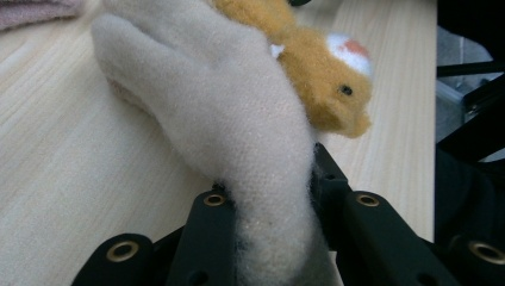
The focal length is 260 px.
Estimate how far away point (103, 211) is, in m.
0.103
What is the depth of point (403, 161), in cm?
15.9
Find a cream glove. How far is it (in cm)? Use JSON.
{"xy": [192, 66], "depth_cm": 8.5}
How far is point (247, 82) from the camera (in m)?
0.082
